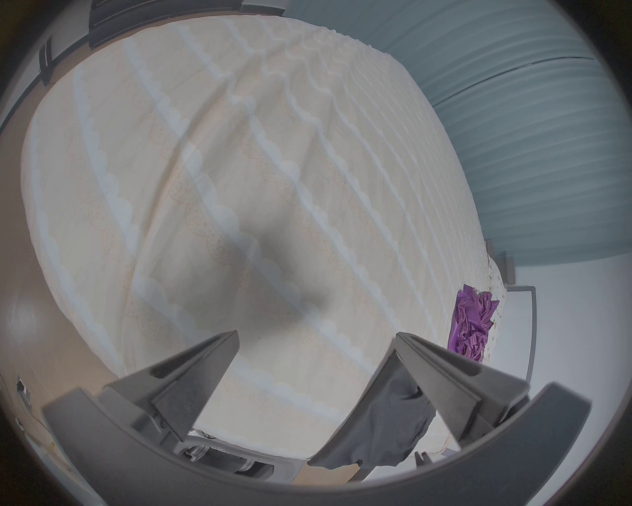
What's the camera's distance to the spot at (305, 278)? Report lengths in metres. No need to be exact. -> about 0.16 metres
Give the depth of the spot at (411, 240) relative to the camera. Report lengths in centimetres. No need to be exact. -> about 27 centimetres
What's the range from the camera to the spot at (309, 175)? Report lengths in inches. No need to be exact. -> about 7 inches
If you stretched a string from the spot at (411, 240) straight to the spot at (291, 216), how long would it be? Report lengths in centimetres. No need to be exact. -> about 22 centimetres
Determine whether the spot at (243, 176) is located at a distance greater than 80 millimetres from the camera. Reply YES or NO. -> YES
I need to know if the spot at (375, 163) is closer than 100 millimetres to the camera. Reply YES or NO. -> NO
